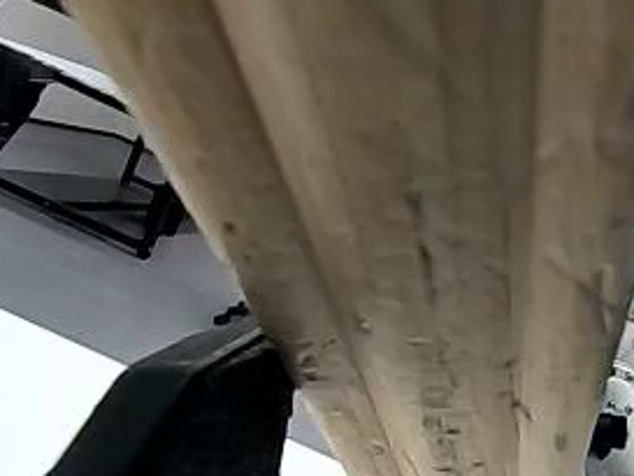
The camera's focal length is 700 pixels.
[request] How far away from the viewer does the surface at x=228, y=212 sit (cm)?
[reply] 7.2 centimetres.
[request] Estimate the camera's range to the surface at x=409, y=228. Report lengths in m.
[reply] 0.067 metres.
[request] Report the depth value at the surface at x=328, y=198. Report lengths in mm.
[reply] 67 millimetres.
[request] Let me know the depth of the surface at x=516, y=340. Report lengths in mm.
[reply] 77 millimetres.
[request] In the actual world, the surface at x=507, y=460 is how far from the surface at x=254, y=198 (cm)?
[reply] 5.9 centimetres.
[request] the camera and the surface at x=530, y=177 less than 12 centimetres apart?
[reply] Yep.
